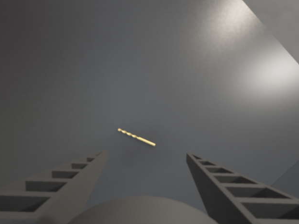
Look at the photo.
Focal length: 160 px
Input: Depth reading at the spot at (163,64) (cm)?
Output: 26.4 cm
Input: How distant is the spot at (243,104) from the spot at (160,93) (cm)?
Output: 13.8 cm
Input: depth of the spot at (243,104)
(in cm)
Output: 26.3 cm
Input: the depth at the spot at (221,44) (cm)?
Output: 27.3 cm
